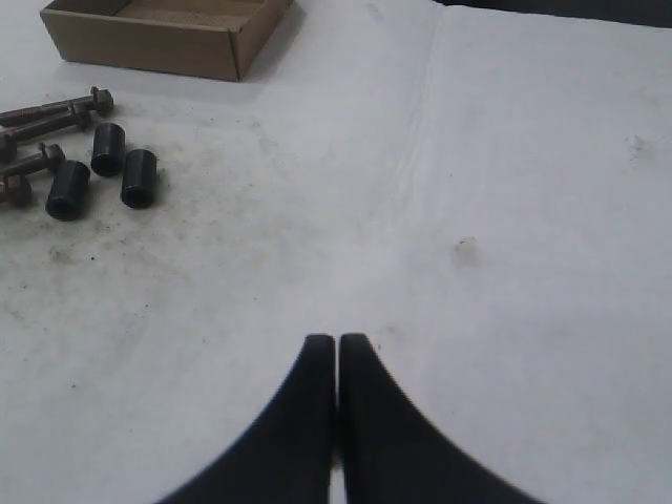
> depth check: pixel 575,150 beyond pixel 594,229? True or false?
true
> Looking at this photo, what's the depth of pixel 473,271 (meters)? Roughly is fine.
0.27 metres
> Pixel 589,152 vs pixel 223,332: is the first one farther from the camera? True or false?
true
> I'm wondering how far pixel 589,152 is from pixel 223,332. I need it in meters. Roughly is fine.
0.25 metres
> Depth estimate for pixel 578,44, please. I need it in meters. Roughly is fine.
0.43 metres
